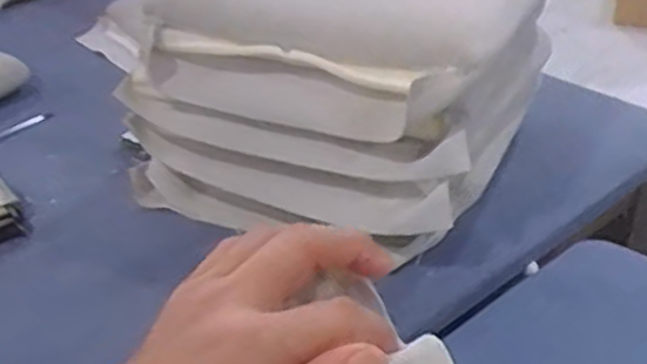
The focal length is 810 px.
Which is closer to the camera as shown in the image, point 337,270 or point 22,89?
point 337,270

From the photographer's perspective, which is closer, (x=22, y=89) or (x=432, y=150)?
(x=432, y=150)

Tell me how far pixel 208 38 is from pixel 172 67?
5.9 centimetres

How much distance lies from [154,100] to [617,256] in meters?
0.629

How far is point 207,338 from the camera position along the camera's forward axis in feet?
1.109

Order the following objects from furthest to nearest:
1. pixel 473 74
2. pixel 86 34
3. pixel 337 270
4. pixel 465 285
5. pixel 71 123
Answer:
1. pixel 86 34
2. pixel 71 123
3. pixel 465 285
4. pixel 473 74
5. pixel 337 270

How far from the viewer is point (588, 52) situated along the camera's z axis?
1.827 m

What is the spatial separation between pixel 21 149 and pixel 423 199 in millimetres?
676

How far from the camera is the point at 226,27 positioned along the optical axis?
39.24 inches

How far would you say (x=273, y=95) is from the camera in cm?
95.6

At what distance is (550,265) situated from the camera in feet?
3.385

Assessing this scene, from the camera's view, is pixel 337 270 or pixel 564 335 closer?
pixel 337 270

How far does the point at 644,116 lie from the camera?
48.72 inches

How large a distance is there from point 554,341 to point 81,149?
2.464 feet

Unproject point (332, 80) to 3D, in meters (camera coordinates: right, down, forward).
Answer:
(0.011, -0.115, 0.920)

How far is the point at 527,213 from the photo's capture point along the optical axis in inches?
41.47

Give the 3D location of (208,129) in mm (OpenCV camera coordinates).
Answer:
(-144, -65, 1015)

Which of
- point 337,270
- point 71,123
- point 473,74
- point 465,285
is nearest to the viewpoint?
point 337,270

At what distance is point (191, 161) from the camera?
40.60 inches

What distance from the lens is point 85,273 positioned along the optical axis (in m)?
1.021

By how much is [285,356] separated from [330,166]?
0.616m

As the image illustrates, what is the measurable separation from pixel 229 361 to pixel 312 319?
4.0 centimetres

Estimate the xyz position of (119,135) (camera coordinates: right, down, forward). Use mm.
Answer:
(-315, -71, 1254)
